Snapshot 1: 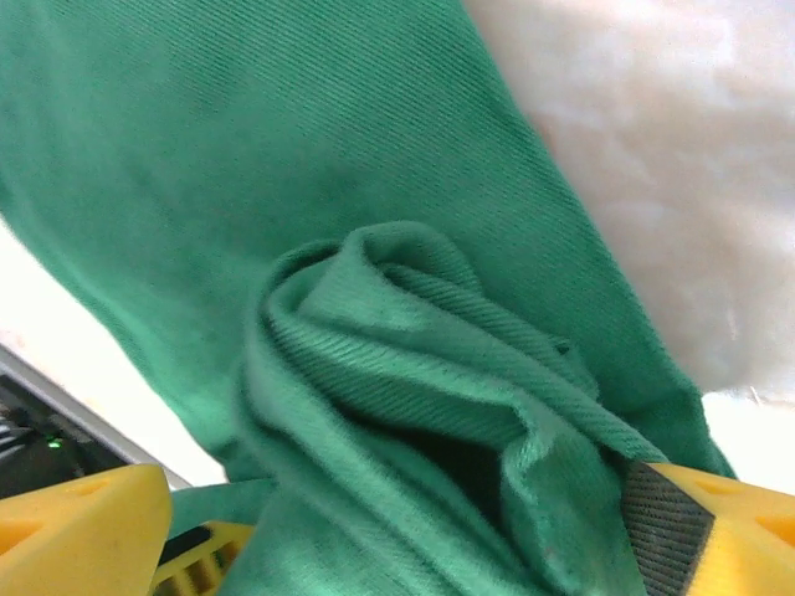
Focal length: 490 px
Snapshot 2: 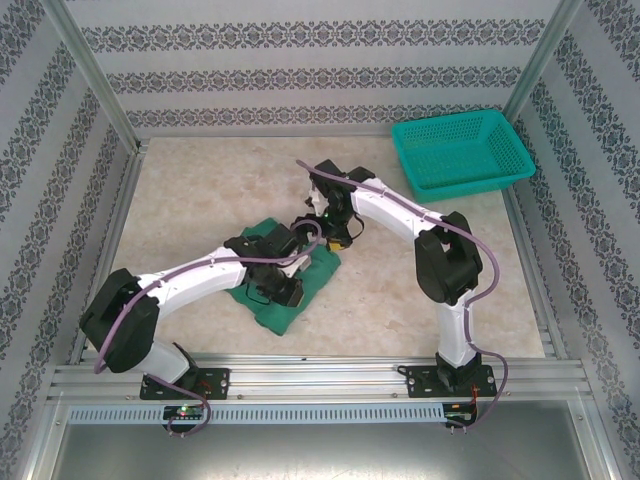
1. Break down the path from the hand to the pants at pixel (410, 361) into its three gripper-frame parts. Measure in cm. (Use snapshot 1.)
Right: 0.2cm / up: 1.7cm / forward: 1.9cm
